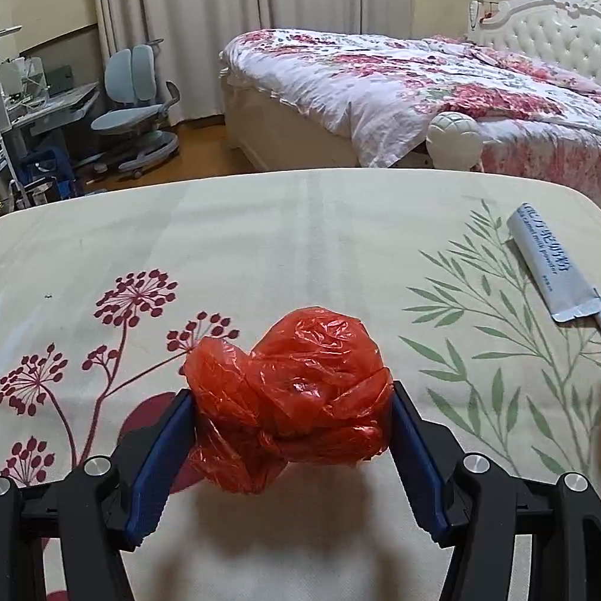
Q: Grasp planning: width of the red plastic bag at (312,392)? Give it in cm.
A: Best guess: 3.9 cm.
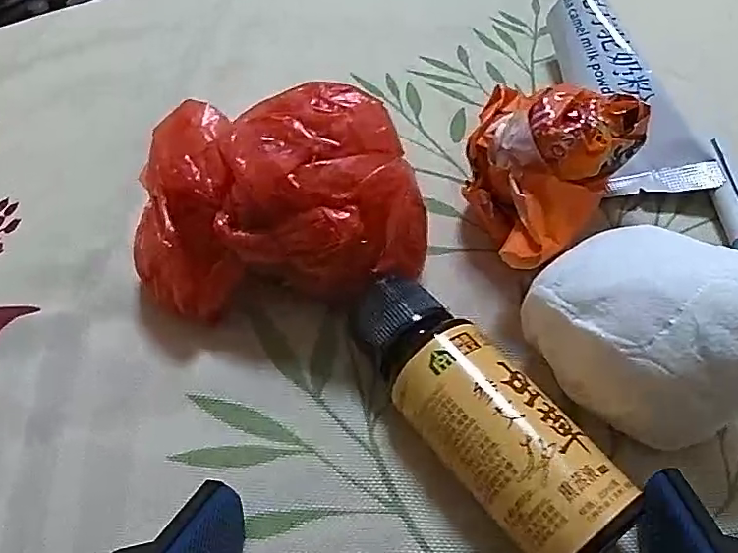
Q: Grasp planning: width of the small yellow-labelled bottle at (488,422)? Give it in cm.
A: Best guess: 2.3 cm.
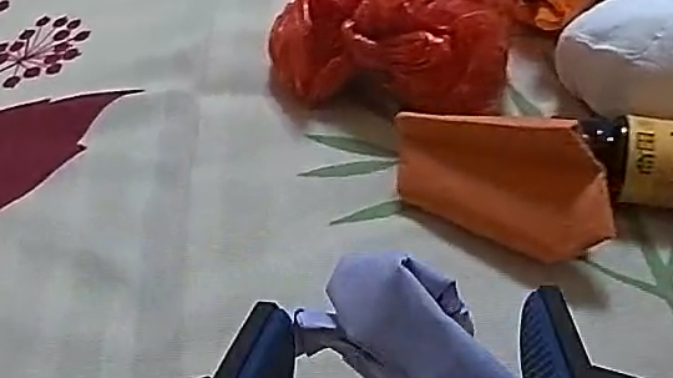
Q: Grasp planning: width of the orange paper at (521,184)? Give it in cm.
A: Best guess: 3.2 cm.
